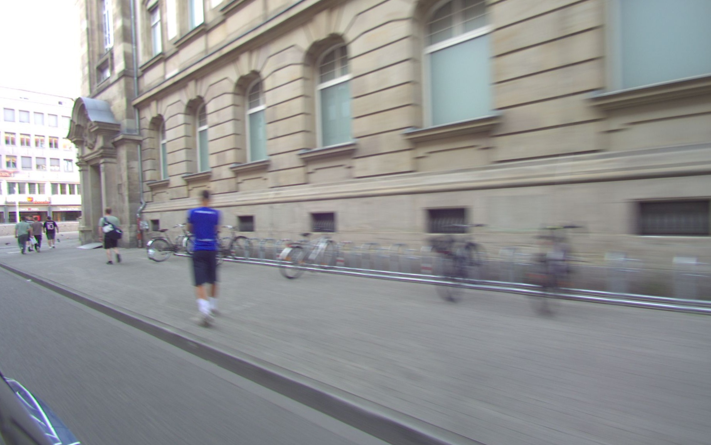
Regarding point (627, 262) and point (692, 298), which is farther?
point (627, 262)

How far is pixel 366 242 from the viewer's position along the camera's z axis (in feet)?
28.3

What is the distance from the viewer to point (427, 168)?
7968mm

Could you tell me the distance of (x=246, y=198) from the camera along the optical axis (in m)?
11.8

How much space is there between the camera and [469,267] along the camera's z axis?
20.3 feet

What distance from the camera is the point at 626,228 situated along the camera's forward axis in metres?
5.61

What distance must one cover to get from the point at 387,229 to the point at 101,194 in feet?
59.6

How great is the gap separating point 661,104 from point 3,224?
247 ft

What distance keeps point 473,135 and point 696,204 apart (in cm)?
338

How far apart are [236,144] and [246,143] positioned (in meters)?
0.34

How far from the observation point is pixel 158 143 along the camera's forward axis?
1695 centimetres

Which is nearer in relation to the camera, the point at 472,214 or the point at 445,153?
the point at 472,214

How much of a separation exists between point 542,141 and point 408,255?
10.2ft

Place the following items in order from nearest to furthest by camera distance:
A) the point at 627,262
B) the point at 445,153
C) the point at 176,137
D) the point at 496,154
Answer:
the point at 627,262 < the point at 496,154 < the point at 445,153 < the point at 176,137

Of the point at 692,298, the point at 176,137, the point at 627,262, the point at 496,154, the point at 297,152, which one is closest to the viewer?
the point at 692,298

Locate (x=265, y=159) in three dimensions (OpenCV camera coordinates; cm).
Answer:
(-287, -193, 1211)

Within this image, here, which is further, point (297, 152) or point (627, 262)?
point (297, 152)

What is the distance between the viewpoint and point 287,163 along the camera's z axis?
10.7 meters

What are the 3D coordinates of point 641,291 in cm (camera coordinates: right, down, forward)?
(398, 93, 547)

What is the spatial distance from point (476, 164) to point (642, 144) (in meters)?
2.49

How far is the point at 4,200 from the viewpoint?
52.3 meters

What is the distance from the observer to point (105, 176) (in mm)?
17248

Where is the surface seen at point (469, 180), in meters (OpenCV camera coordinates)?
(2.09, -0.75, 7.13)
